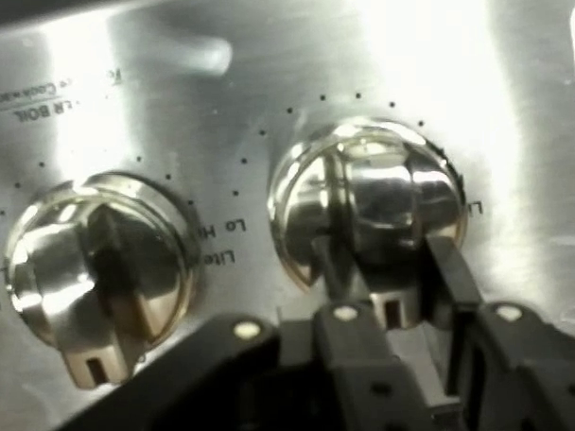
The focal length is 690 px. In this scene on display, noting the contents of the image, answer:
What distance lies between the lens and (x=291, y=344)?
0.413ft

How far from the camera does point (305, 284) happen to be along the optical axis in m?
0.191

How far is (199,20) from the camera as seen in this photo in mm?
186

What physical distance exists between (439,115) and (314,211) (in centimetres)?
4.7

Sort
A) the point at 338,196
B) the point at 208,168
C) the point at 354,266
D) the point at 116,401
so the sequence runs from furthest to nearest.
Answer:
the point at 208,168, the point at 338,196, the point at 354,266, the point at 116,401

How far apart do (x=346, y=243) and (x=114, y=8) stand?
0.089 m

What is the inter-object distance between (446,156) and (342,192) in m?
0.040

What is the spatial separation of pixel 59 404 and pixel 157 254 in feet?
0.235

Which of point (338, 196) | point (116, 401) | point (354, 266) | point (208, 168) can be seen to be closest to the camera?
point (116, 401)

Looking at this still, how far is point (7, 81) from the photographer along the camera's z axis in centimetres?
19.0

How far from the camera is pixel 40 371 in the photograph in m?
0.220

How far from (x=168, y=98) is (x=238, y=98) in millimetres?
20

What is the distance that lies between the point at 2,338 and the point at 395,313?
0.411 ft

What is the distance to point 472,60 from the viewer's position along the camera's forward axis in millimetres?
190

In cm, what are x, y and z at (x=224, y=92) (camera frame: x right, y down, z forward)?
(-1.8, -3.4, 19.2)

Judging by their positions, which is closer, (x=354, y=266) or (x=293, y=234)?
(x=354, y=266)

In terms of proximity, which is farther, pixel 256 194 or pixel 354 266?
pixel 256 194

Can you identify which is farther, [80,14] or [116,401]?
[80,14]

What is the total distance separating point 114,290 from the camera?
0.185 metres

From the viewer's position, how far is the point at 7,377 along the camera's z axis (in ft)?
0.723

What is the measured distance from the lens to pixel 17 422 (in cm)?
22.6

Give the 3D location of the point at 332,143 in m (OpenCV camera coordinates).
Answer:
(0.012, -0.019, 0.185)

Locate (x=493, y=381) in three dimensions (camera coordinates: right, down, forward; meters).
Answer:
(0.037, 0.030, 0.126)
